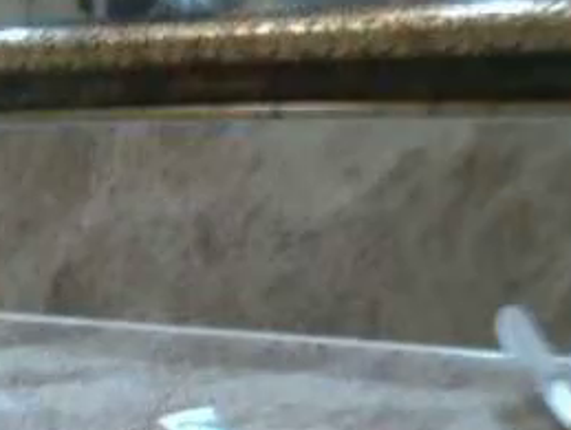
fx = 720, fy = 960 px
Depth comparison between the point at (20, 73) and the point at (558, 73): which is farther? The point at (20, 73).
Estimate depth: the point at (102, 406). Approx. 45.8 centimetres.
What's the camera's distance to the point at (270, 232)? Approx. 52.9 centimetres.
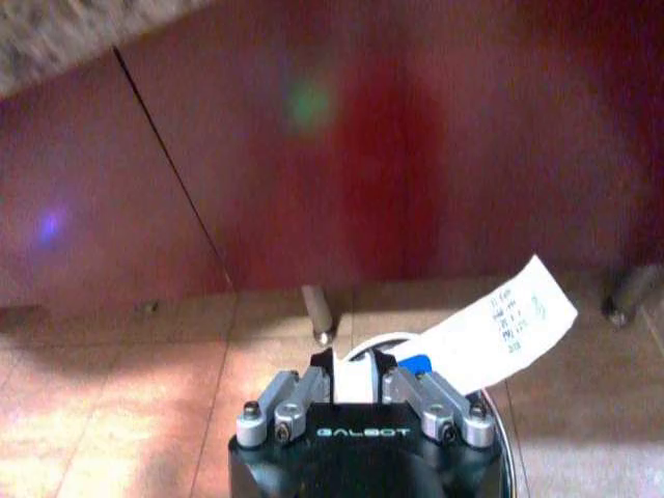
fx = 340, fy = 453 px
Depth comparison between the point at (632, 251) and the point at (626, 321): which is farther? The point at (626, 321).
Estimate depth: the point at (184, 440). Approx. 73.1 centimetres.
What's the camera's distance to the point at (123, 418)? Approx. 78.0 centimetres.
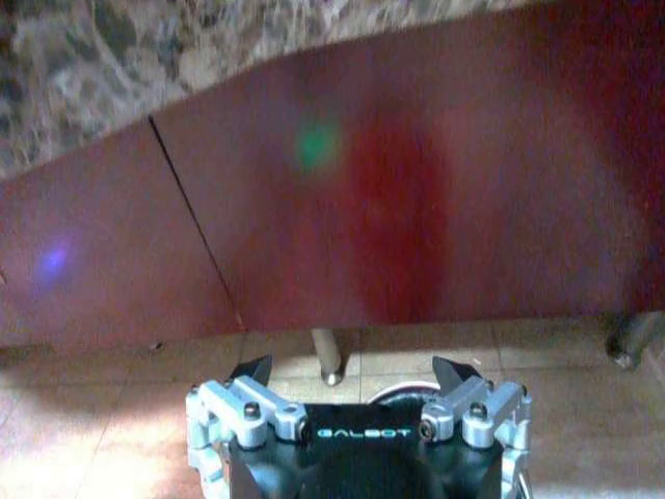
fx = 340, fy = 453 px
Estimate depth: the point at (283, 247). Approx. 50.4 centimetres.
What's the camera's distance to the point at (69, 226)? Approx. 51.3 centimetres.
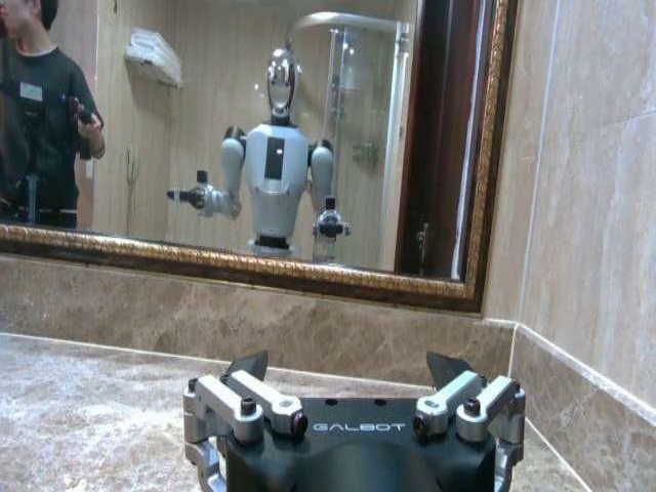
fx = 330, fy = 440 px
Estimate depth: the point at (131, 80). Approx. 233.8 centimetres.
What's the camera's distance to the point at (214, 267)? Approx. 80.8 centimetres.
